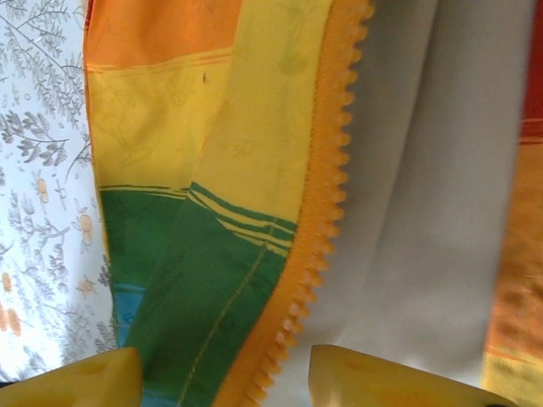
Query: Must the end effector translate rightward to align with the orange zipper near (320, 206)? Answer yes or no.
Result: yes
Query: From what the wrist cam shows, up or down to be dead-on the orange zipper near (320, 206)?
Result: up
